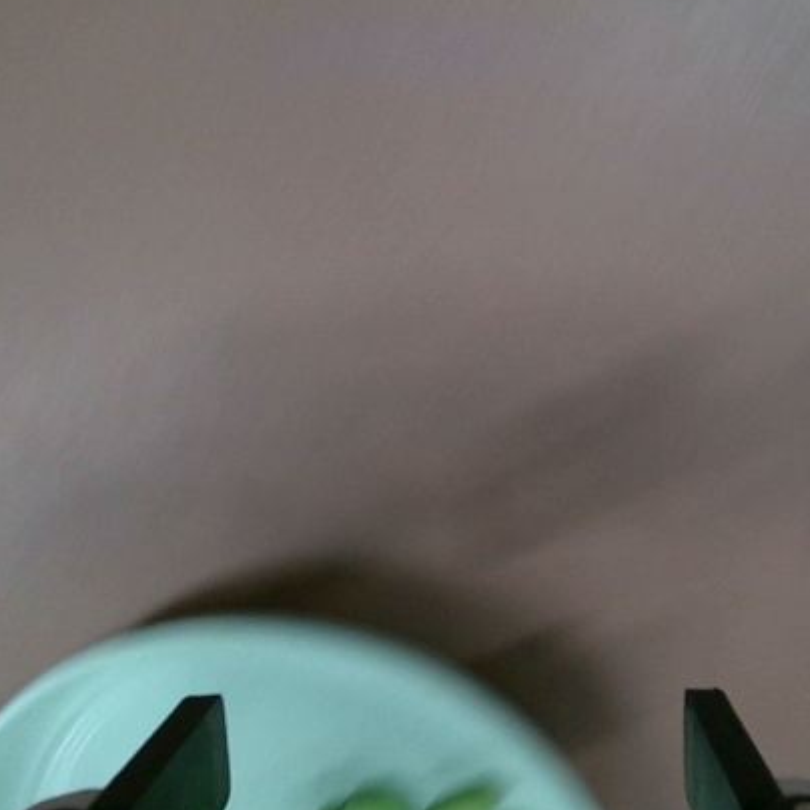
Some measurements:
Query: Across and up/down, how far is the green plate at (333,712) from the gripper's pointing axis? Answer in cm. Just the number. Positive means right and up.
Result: (-4.0, -3.2)
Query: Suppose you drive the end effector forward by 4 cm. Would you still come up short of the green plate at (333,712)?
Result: yes
